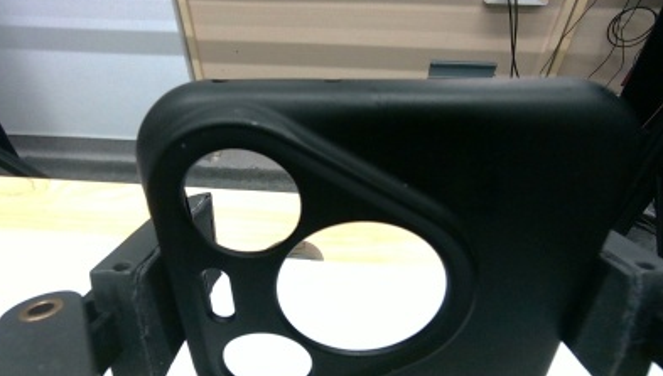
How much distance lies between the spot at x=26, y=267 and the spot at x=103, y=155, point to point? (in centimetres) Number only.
142.0
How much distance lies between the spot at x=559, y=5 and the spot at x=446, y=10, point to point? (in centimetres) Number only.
31.6
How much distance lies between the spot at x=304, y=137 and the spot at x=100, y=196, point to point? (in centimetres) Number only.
35.6
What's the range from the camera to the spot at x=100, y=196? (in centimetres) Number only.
34.1
